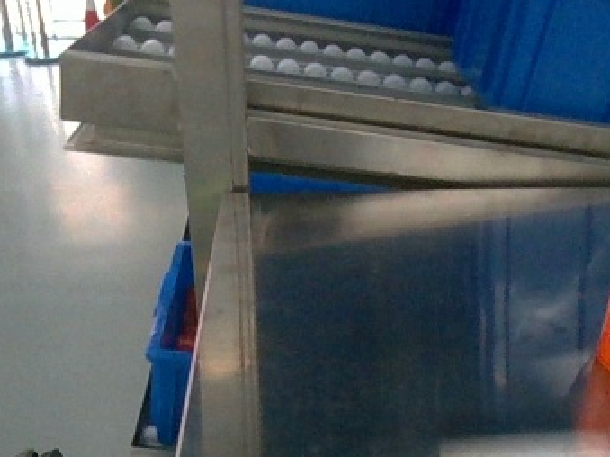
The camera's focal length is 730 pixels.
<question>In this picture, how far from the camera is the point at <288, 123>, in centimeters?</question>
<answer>approx. 74.5 centimeters</answer>
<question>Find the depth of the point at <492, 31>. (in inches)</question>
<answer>approx. 35.6 inches</answer>
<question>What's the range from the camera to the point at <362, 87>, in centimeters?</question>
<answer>approx. 99.0 centimeters</answer>
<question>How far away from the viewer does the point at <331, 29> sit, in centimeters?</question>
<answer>approx. 118.9 centimeters</answer>
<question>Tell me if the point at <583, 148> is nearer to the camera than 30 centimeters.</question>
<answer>no</answer>
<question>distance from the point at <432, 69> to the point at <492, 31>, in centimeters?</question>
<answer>approx. 23.3 centimeters</answer>
